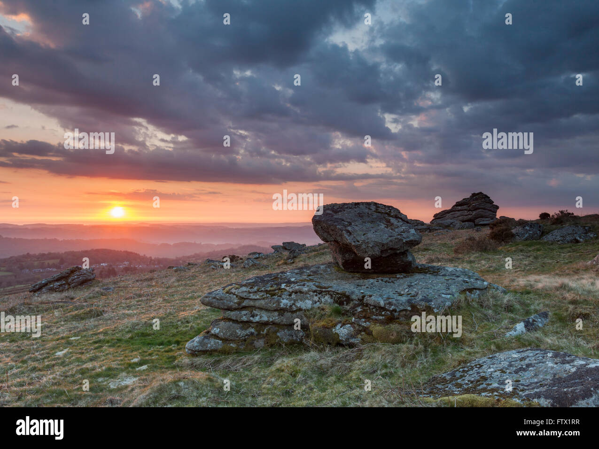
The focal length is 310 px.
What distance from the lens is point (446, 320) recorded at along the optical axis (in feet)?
31.7

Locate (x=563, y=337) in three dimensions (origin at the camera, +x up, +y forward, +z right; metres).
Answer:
(-3.15, 8.53, 7.35)

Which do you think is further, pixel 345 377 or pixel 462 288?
pixel 462 288

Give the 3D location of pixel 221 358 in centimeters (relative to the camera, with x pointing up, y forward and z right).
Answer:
(-451, 1022, -264)

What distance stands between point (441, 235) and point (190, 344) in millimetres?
37860

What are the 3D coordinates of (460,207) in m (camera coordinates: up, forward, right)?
(2.95, 53.54, 28.17)

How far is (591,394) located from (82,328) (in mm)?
18979

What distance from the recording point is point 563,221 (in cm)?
3420

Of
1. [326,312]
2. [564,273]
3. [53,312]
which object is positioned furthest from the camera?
[53,312]

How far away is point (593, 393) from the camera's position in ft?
14.1

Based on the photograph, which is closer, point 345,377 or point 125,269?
point 345,377

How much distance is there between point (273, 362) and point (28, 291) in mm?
36703

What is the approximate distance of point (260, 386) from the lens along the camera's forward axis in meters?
8.05

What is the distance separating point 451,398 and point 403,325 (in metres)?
4.53

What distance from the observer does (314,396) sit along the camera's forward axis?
711cm

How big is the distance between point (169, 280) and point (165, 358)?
22602mm

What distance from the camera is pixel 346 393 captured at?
265 inches

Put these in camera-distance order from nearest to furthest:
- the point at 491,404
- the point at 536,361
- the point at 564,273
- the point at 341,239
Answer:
the point at 491,404 → the point at 536,361 → the point at 341,239 → the point at 564,273

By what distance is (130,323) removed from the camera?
15.2m

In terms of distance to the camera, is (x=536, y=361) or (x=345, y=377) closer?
(x=536, y=361)

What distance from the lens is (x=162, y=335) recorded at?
44.7 ft

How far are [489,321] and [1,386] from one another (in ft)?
49.3

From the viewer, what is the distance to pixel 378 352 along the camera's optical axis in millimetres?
8651
